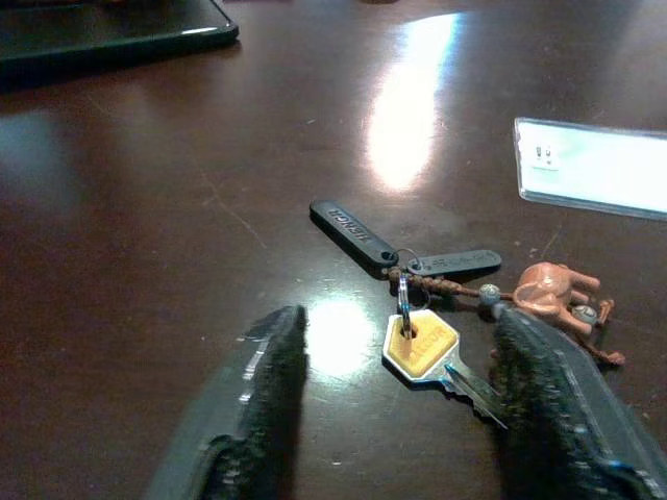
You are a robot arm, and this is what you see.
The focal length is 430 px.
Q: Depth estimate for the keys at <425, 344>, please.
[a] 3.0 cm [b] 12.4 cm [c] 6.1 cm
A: b
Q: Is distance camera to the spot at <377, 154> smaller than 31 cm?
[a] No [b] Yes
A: b
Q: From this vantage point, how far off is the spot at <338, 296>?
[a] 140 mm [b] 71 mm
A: a
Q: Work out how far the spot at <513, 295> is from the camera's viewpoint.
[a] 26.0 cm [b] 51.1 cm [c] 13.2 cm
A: c
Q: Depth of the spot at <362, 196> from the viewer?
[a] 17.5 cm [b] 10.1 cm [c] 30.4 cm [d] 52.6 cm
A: a
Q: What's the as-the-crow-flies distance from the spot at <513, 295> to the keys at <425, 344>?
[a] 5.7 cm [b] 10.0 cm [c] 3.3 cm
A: c
